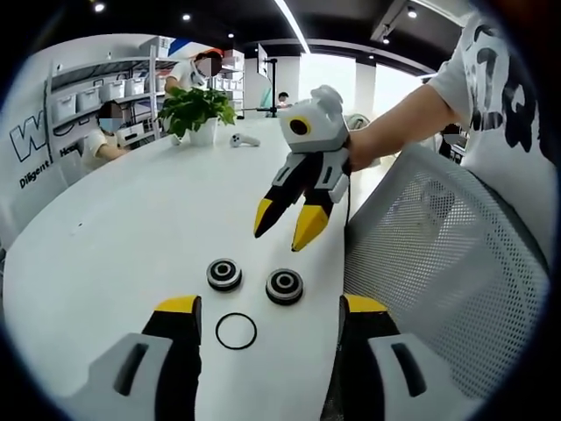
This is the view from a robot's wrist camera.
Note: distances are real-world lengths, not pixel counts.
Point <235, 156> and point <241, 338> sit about 58.9 centimeters from each other.
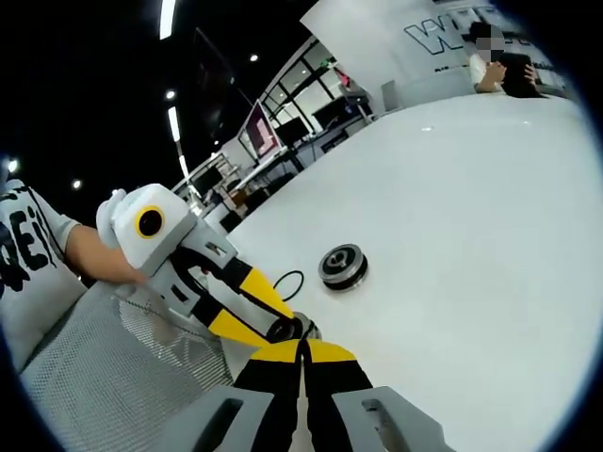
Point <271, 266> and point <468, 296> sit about 23.3 centimeters from each other.
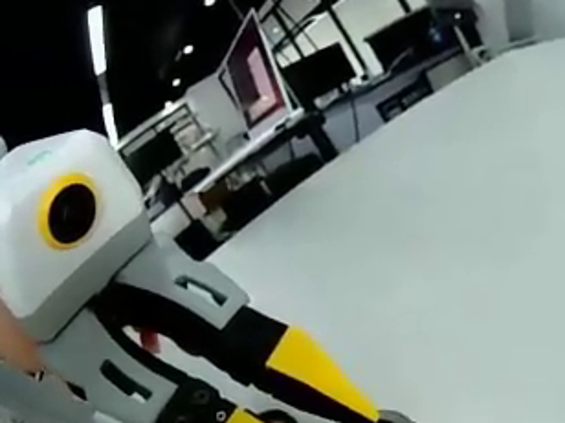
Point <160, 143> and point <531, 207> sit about 273.9 centimeters from each other.
